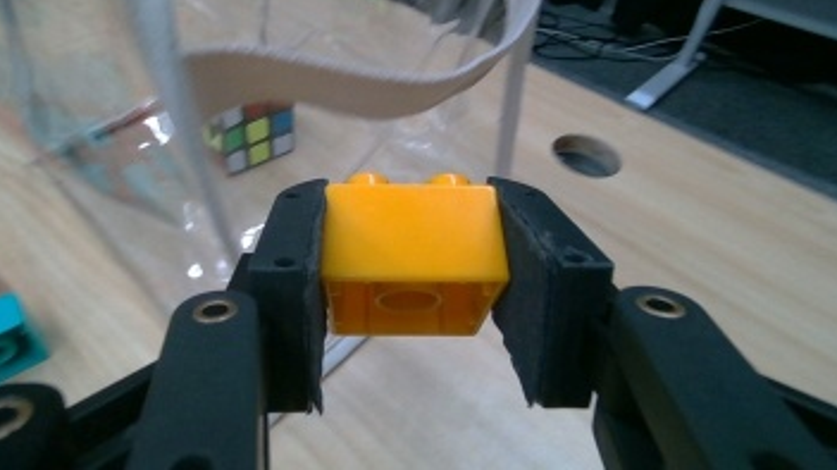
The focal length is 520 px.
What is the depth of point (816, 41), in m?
1.669
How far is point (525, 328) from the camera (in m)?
0.081
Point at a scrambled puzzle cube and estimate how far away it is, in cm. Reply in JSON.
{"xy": [251, 134], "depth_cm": 33.0}
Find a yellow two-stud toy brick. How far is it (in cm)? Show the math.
Position in the image: (416, 266)
Opposite edges: (414, 184), (414, 332)
Apparent size = 332 - 184 = 148 px
Actual size ~ 2.8 cm
Depth = focal length * actual size / apparent size = 520 * 2.8 / 148 = 9.8 cm
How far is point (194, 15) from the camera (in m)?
0.492
